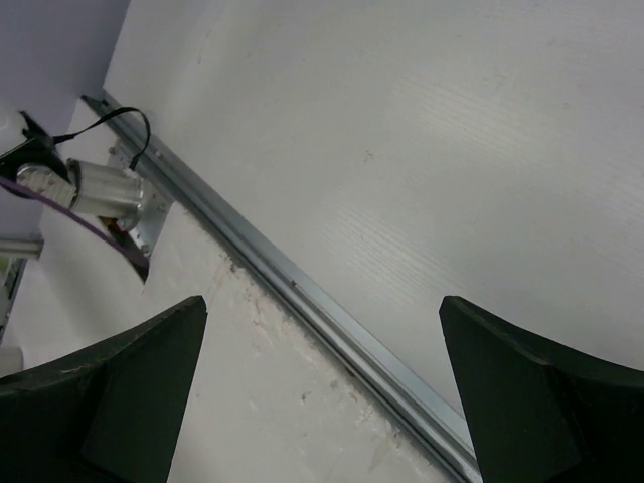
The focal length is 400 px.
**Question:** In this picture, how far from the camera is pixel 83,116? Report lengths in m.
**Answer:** About 0.673 meters from the camera.

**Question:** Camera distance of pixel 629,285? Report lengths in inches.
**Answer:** Pixel 629,285 sits about 8.1 inches away.

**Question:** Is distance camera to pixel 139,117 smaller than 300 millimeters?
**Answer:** no

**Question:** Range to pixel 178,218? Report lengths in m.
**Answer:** The depth is 0.469 meters.

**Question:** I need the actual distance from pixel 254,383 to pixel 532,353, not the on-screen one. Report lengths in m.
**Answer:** Estimated: 0.317 meters.

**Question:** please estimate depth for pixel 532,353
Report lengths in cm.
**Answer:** The camera is 9.0 centimeters from pixel 532,353.

